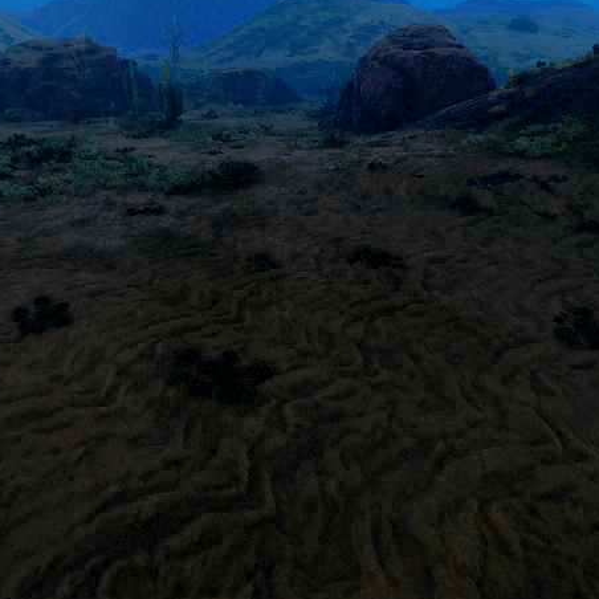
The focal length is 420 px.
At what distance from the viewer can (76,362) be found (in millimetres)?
3507

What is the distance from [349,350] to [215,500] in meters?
1.67

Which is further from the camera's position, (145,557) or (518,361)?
(518,361)

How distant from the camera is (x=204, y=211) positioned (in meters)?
7.48

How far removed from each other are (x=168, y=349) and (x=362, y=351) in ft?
5.46

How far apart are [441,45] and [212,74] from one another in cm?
2790

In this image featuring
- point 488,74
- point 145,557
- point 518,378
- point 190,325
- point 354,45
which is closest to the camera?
point 145,557

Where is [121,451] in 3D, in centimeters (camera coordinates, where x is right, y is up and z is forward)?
(-113, -96, 266)

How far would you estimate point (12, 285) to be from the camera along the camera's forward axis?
16.0 feet

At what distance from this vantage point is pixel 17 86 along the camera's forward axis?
26398 millimetres

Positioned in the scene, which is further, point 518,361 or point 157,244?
point 157,244

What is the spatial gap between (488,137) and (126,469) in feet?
28.7

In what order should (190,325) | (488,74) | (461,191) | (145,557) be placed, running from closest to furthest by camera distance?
(145,557) < (190,325) < (461,191) < (488,74)

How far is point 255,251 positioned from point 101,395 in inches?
118

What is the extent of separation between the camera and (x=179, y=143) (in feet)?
52.7

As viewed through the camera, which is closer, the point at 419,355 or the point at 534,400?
the point at 534,400

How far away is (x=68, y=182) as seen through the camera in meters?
10.1

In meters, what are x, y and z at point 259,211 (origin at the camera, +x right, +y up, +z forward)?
(-0.70, 1.52, 7.34)

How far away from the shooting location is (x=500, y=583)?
1966mm

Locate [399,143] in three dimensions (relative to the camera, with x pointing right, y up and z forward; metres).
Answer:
(2.81, 4.38, 11.97)

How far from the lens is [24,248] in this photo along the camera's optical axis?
19.6 ft

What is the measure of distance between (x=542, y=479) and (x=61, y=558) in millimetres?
2603

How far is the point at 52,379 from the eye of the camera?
3.31 metres
